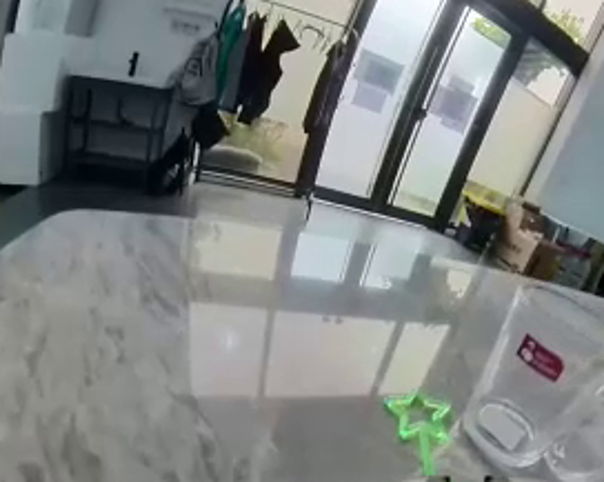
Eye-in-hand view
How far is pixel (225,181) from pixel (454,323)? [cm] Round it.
316
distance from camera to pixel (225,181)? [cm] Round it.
329
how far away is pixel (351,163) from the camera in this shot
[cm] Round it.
338
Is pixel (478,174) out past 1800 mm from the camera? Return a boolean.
true
